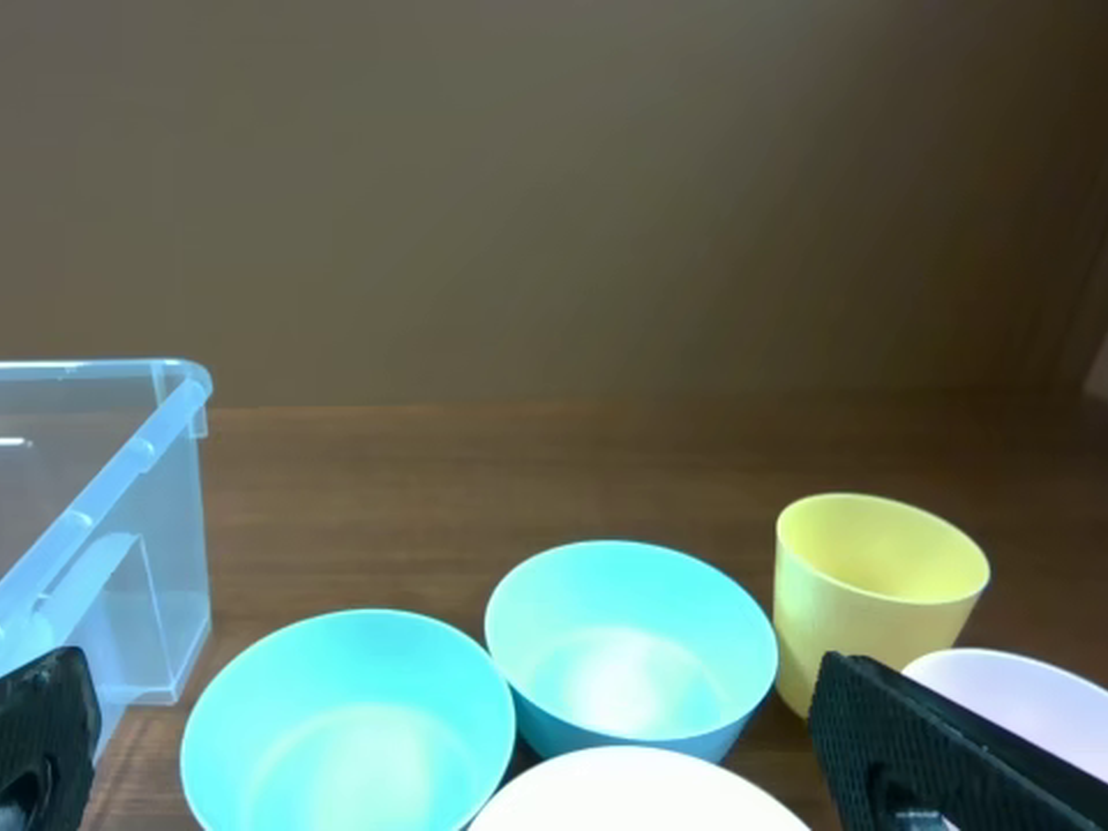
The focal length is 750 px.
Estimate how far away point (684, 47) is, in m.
0.533
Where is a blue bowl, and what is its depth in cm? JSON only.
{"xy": [349, 735], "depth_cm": 31.7}
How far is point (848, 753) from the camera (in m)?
0.088
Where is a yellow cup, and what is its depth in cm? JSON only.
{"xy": [882, 569], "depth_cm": 33.8}
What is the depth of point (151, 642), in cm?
31.4
